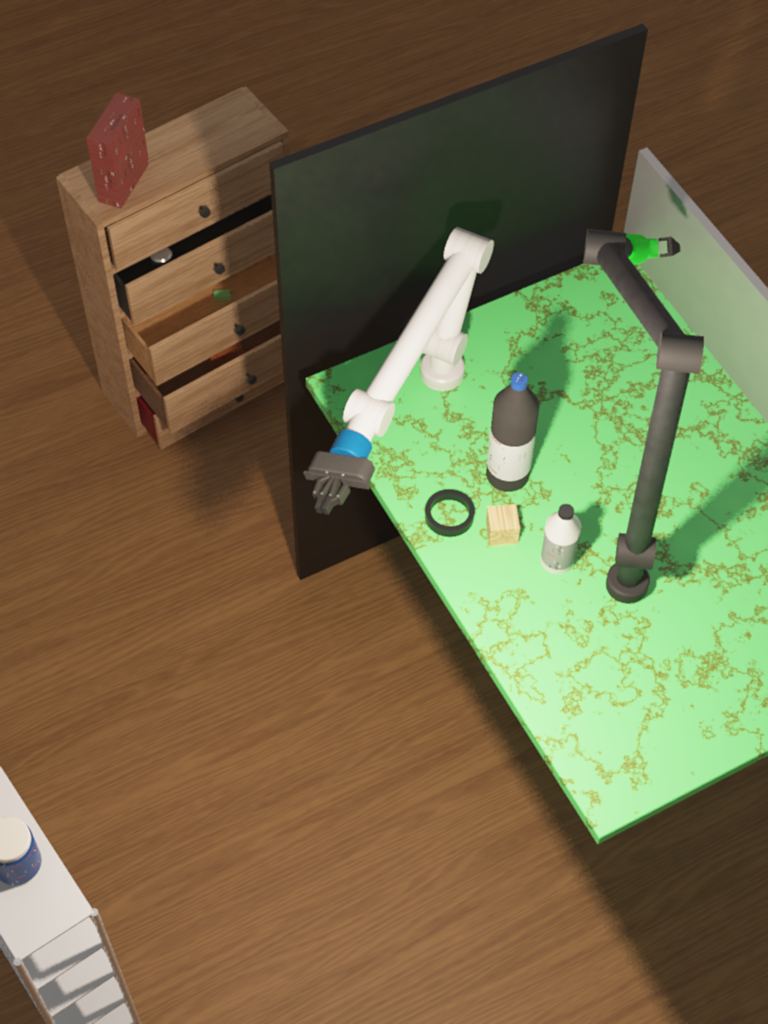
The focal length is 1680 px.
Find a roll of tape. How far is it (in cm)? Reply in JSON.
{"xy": [453, 497], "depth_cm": 333.6}
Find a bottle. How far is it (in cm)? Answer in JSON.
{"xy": [512, 435], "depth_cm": 319.7}
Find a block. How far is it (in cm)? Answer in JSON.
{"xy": [502, 525], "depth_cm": 324.8}
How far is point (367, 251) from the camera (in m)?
3.409
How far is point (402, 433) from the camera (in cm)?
343.5
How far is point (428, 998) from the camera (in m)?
3.734
